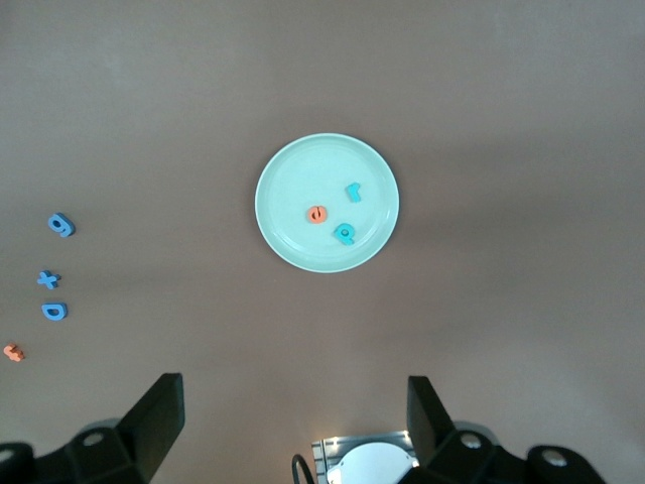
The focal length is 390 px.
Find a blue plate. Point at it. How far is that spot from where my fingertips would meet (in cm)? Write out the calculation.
Where the fingertips would meet: pixel (299, 385), depth ≈ 16.4 cm
Blue plate: pixel (335, 171), depth ≈ 54.3 cm
Ahead = object depth - fingertip depth = 54.3 - 16.4 = 37.9 cm
Right of the fingertips ≈ 2.5 cm
Down from the fingertips ≈ -15.9 cm
Total distance = sqrt(ahead^2 + right^2 + down^2) = sqrt(37.9^2 + 2.5^2 + (-15.9)^2) = 41.2 cm
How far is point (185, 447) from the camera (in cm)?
73.0
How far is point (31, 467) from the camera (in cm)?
10.1
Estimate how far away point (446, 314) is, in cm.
63.4
